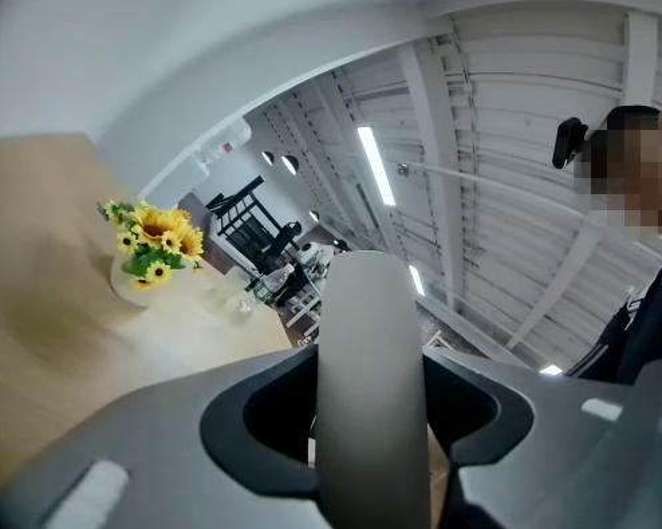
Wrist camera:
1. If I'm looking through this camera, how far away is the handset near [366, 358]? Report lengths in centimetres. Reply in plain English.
Measured from the camera, the handset near [366, 358] is 9.7 centimetres away.
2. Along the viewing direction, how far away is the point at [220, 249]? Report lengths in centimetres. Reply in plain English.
In camera coordinates, the point at [220, 249] has a depth of 331.0 centimetres.
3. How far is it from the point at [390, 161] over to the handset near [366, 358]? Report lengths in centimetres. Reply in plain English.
The real-world distance between the point at [390, 161] and the handset near [366, 358] is approximately 352.7 centimetres.
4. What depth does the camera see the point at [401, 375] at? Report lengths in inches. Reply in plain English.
The distance from the camera to the point at [401, 375] is 3.6 inches.
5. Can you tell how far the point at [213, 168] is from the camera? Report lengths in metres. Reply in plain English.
Measured from the camera, the point at [213, 168] is 4.794 metres away.
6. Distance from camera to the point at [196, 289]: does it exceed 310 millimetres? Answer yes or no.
yes
